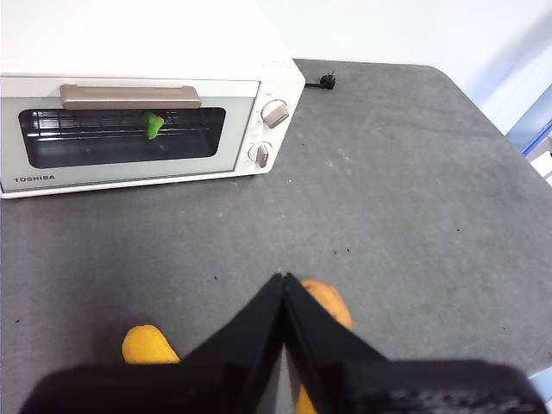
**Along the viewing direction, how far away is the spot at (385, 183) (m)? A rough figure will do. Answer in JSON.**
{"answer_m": 0.75}

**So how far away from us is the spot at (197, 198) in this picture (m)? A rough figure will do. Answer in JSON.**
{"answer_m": 0.59}

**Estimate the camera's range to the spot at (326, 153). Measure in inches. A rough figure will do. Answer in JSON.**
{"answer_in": 30}

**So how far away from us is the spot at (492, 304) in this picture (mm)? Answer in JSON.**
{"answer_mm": 634}

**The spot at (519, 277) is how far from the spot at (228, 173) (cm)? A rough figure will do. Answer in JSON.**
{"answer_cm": 54}

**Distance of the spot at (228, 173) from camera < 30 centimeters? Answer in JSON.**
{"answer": false}

